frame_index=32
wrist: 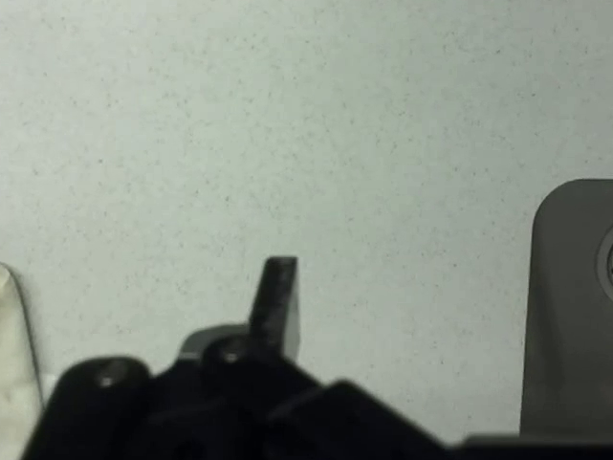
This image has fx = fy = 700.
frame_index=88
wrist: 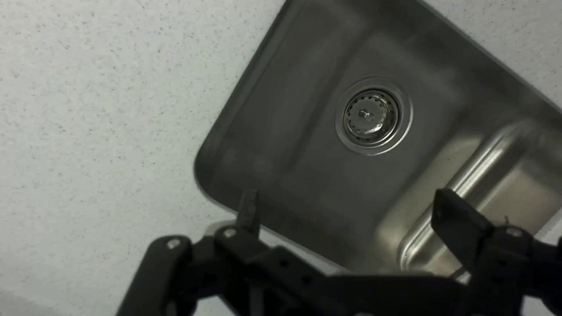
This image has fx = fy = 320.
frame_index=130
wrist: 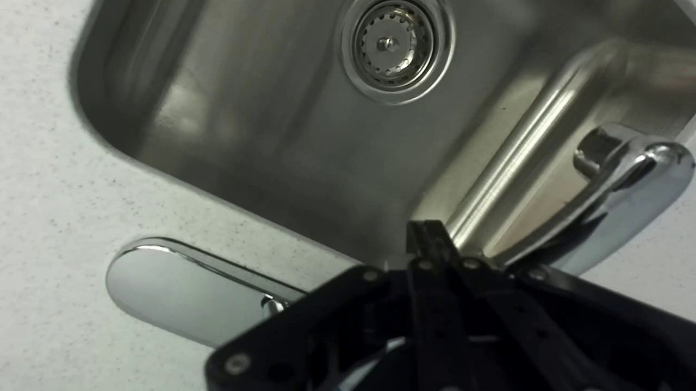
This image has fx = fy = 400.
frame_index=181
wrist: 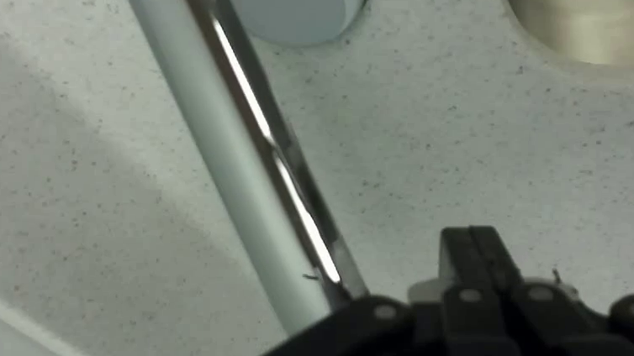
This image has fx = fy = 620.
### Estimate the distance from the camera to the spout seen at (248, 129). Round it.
0.14 m or so.

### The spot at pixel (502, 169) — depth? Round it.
Roughly 0.27 m from the viewpoint.

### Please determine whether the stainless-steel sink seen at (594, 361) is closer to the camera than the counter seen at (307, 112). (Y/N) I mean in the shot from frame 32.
N

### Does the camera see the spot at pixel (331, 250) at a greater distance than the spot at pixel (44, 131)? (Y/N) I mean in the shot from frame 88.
Y

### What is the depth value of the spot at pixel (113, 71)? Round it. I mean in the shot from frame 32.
Roughly 0.56 m from the viewpoint.

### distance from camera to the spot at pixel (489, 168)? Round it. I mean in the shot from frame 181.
That's 0.27 m.

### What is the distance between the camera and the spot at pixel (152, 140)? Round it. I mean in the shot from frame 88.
The depth is 0.32 m.

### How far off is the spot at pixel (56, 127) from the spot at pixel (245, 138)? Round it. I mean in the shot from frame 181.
approx 0.19 m

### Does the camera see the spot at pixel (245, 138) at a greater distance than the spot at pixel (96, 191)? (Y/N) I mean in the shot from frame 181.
N

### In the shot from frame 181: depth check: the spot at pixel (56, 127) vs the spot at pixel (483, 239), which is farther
The spot at pixel (56, 127) is deeper.

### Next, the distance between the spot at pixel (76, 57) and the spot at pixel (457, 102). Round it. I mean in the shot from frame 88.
Close to 0.47 m.

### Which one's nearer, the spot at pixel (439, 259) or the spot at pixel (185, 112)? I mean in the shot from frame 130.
The spot at pixel (439, 259) is closer to the camera.

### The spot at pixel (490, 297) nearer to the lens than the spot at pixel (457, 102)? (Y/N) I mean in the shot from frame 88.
Y

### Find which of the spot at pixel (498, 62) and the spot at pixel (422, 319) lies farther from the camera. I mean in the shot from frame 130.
the spot at pixel (498, 62)

